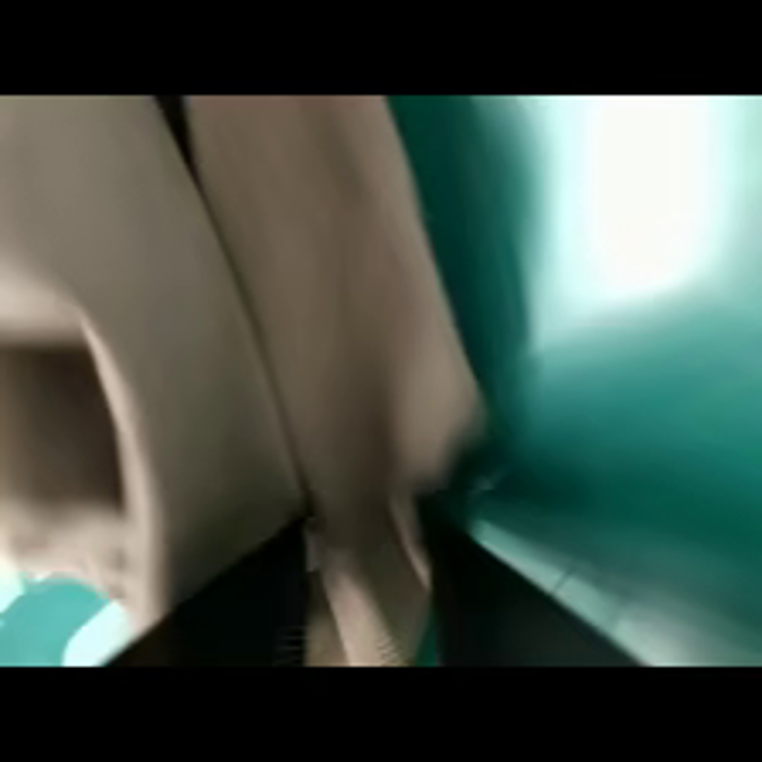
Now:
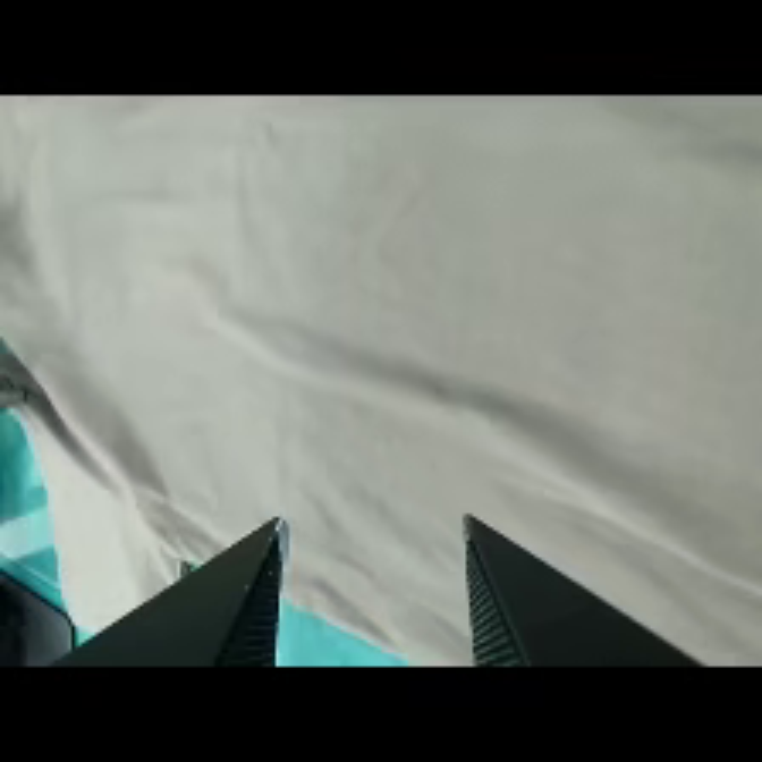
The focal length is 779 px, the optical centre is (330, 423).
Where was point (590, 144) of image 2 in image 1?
out of view
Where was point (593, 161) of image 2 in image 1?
out of view
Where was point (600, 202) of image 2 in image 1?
out of view
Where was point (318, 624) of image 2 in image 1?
out of view
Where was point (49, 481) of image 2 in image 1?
out of view
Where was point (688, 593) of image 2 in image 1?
out of view
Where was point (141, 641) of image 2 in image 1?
on the gripper
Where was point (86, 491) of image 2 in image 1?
out of view
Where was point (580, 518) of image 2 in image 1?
out of view
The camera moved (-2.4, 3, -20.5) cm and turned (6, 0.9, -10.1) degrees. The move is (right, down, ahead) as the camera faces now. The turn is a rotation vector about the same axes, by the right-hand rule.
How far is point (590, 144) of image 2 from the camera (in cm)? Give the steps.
In image 1: out of view, so can't triangulate
Estimated depth ≈ 29.0 cm
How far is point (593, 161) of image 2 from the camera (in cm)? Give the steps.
In image 1: out of view, so can't triangulate
Estimated depth ≈ 29.0 cm
